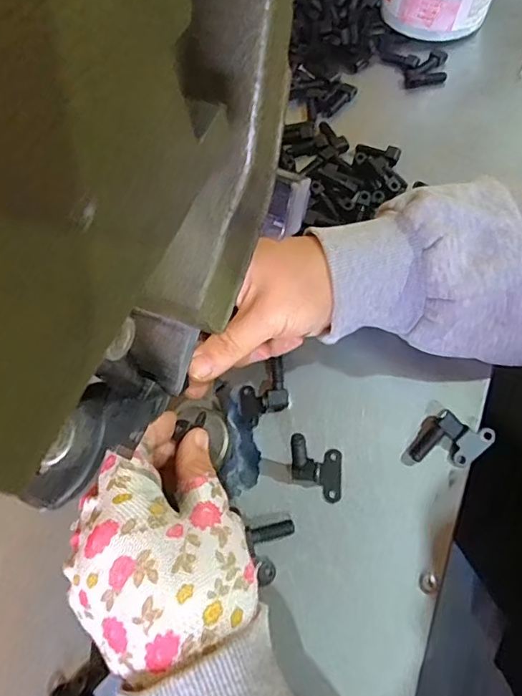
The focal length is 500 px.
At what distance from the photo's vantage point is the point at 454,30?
1.372ft

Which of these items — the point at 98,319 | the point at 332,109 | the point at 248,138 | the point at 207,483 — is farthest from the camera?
the point at 332,109

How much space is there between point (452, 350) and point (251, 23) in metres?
0.24

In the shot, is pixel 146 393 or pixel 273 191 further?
pixel 146 393

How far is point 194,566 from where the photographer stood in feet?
0.73

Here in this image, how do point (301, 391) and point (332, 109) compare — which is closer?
point (301, 391)

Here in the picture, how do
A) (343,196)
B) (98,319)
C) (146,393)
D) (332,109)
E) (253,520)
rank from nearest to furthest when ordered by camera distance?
(98,319) → (146,393) → (253,520) → (343,196) → (332,109)

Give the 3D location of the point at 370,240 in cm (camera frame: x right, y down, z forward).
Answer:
(6.3, -6.2, 28.2)

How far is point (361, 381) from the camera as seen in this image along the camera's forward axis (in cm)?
33.9

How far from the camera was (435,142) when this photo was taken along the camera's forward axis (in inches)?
15.81

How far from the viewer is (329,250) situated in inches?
10.88

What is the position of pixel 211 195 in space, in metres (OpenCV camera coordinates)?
(-0.015, -0.048, 0.152)

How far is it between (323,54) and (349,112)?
0.268 ft

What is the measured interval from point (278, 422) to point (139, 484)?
0.386 feet

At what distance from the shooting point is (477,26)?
424 millimetres

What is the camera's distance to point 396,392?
1.098 feet

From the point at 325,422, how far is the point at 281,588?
0.309 feet

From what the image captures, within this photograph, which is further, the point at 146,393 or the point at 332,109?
the point at 332,109

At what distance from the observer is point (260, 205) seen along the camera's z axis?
0.16 meters

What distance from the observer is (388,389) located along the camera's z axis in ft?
1.10

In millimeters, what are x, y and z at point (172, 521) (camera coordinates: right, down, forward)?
(-38, 73, 233)

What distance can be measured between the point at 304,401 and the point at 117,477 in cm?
13.8

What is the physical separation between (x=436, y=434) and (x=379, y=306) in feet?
0.28
